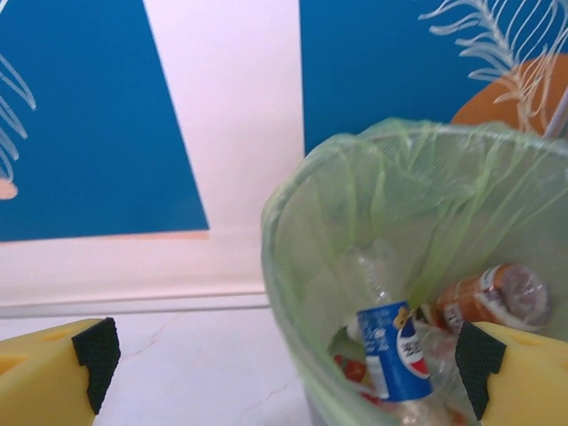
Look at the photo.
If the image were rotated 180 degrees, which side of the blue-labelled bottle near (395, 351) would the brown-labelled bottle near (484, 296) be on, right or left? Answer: Left
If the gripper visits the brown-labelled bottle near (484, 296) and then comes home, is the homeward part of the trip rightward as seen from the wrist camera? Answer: No
